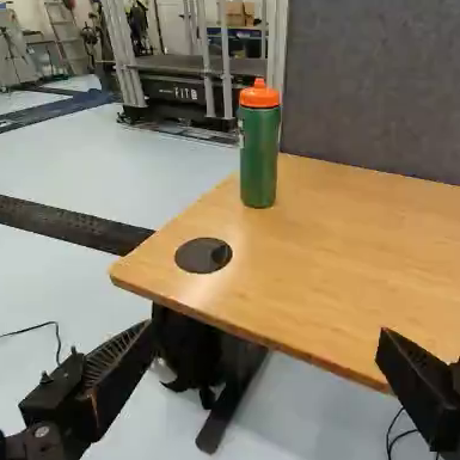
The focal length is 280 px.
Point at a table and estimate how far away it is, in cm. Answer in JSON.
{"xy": [385, 256], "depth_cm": 49.2}
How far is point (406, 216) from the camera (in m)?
0.590
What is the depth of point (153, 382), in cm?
104.4
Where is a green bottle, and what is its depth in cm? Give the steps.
Position in the image: (261, 158)
Edges: (240, 142), (278, 142)
Span in pixels = 278 − 240 = 38 px
Real span ≈ 6.9 cm
Depth = focal length × real span ÷ span in pixels = 280 × 6.9 ÷ 38 = 50.8 cm
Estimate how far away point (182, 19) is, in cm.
536.1
